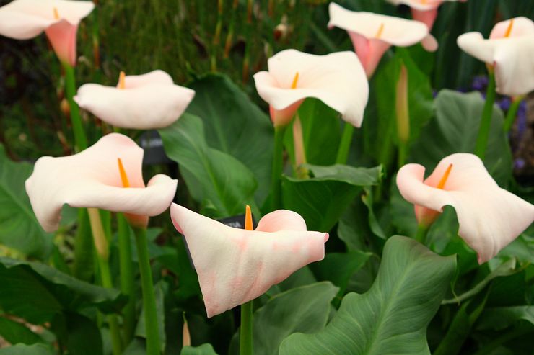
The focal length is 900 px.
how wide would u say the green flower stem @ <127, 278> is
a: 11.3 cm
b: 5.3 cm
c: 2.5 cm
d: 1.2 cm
d
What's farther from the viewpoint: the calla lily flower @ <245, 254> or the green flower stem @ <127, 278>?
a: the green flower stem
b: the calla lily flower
a
